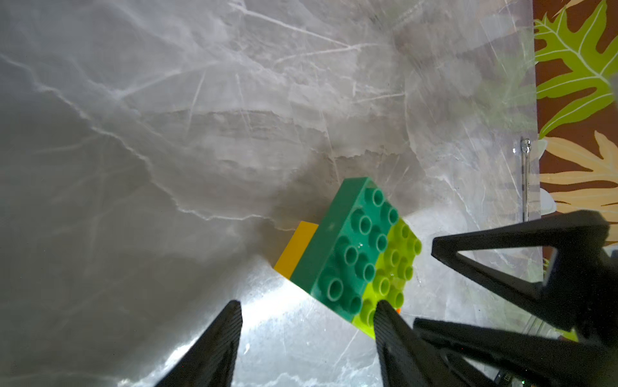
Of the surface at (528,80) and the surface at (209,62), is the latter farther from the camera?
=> No.
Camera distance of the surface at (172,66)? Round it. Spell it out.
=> Ten centimetres.
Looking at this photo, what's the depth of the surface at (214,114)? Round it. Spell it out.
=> Eleven centimetres.
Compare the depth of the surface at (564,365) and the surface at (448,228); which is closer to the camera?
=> The surface at (564,365).
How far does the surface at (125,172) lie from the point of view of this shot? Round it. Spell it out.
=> Nine centimetres.
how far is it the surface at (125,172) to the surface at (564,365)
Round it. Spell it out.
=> Seventeen centimetres.
